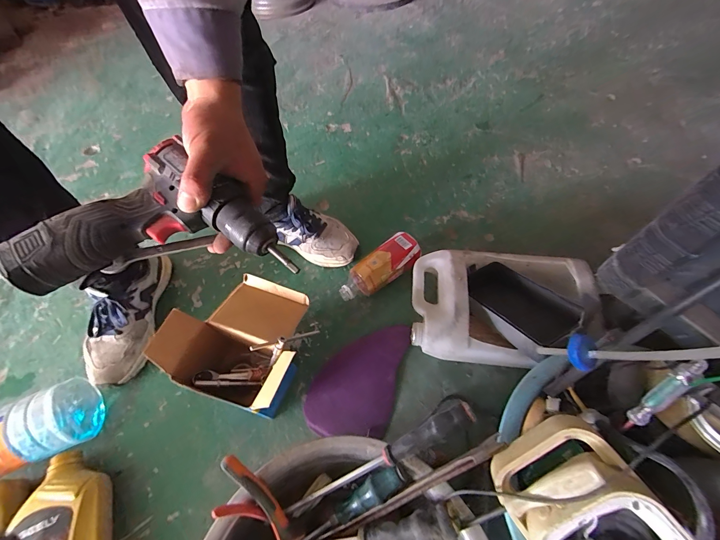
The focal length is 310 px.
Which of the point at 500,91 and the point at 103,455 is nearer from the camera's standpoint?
the point at 103,455

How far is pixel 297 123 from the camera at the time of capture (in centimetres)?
96.0

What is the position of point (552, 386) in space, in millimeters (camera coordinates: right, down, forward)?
(254, 154, 414)

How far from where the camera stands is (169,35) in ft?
0.897

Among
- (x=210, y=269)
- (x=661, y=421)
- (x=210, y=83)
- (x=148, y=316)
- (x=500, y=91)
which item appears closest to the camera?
(x=210, y=83)

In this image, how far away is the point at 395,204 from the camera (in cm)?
76.5

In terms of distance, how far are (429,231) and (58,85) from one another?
1.498 m

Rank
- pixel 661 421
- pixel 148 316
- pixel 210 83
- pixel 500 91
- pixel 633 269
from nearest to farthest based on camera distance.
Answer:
pixel 210 83, pixel 661 421, pixel 633 269, pixel 148 316, pixel 500 91

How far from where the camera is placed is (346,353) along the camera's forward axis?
1.889 feet

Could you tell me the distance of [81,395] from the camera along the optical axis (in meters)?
0.521

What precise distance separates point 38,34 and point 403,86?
1.634 metres

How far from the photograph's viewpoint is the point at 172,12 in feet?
0.871

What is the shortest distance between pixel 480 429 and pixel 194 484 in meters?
0.444

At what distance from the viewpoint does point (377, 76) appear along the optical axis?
1.101 metres

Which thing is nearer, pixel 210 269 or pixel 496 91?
pixel 210 269

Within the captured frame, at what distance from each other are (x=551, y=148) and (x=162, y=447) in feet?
3.672

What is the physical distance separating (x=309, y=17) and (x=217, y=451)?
66.02 inches

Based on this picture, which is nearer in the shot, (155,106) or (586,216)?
(586,216)

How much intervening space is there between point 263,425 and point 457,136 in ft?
2.878

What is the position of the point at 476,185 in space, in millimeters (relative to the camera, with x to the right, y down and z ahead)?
(294, -215, 793)

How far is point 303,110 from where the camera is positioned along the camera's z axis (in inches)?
39.56

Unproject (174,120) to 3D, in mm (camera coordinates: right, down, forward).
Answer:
(-620, -498, 1044)

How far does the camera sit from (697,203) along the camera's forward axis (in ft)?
1.050
